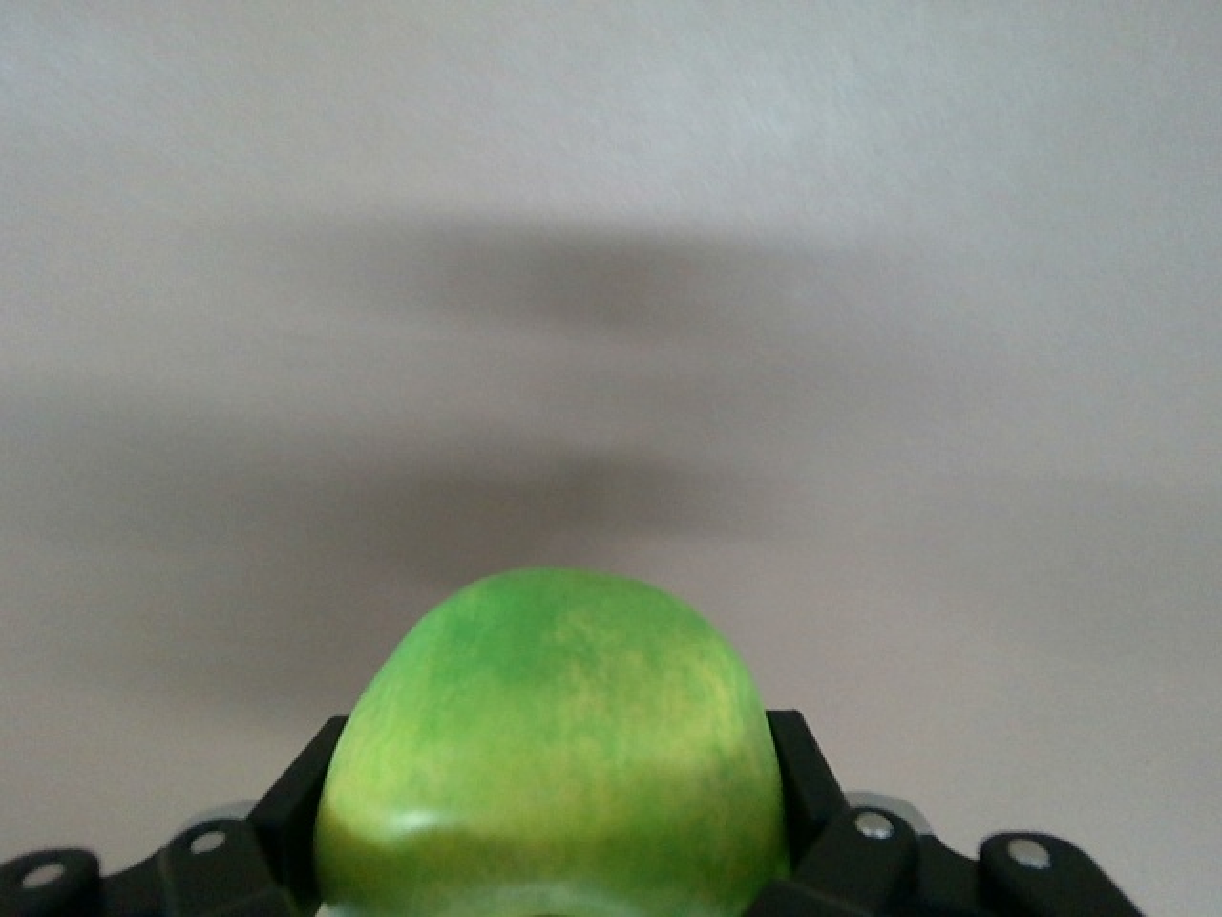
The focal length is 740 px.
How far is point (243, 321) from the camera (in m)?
0.31
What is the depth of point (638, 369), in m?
0.30
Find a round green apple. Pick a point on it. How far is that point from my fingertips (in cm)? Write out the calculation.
Where the fingertips would meet: at (567, 730), depth ≈ 16.4 cm
Round green apple: at (558, 753), depth ≈ 10.7 cm
Forward = object depth - fingertip depth = 10.7 - 16.4 = -5.7 cm
Right of the fingertips ≈ 0.2 cm
Down from the fingertips ≈ -1.7 cm
Total distance = sqrt(forward^2 + right^2 + down^2) = sqrt((-5.7)^2 + 0.2^2 + (-1.7)^2) = 6.0 cm
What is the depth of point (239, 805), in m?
0.40
